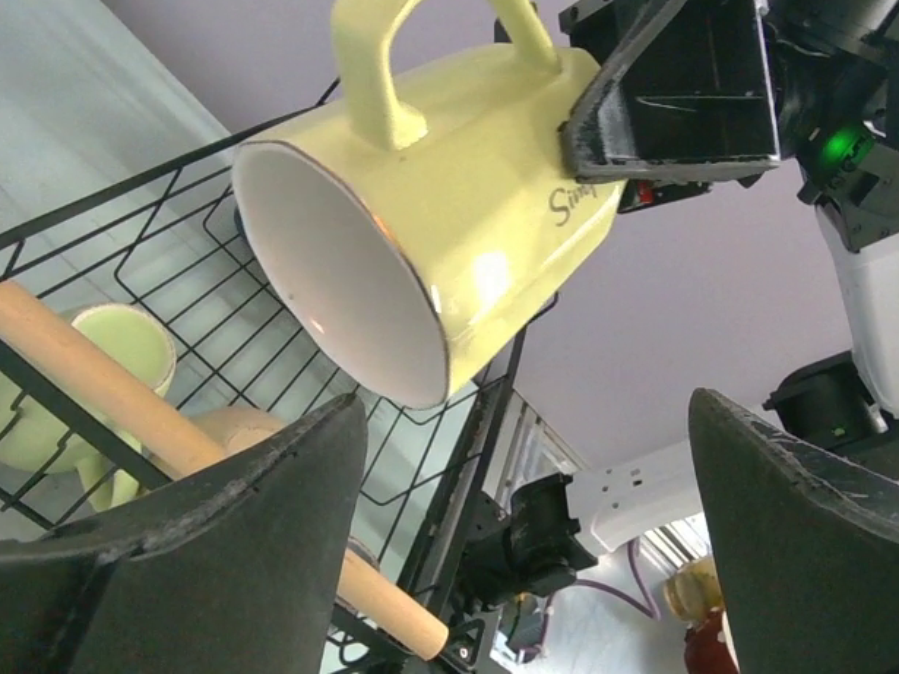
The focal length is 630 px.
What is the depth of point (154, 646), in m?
0.066
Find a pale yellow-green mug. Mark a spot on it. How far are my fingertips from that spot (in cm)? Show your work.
Where the fingertips would meet: pixel (525, 400), depth ≈ 14.9 cm
Pale yellow-green mug: pixel (423, 221), depth ≈ 14.4 cm
Forward = object depth − fingertip depth = 14.4 − 14.9 = -0.5 cm
Right of the fingertips ≈ -2.4 cm
Down from the fingertips ≈ -4.2 cm
Total distance = √(forward² + right² + down²) = √((-0.5)² + (-2.4)² + (-4.2)²) = 4.9 cm
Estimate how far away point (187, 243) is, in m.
0.584
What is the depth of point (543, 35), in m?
0.169
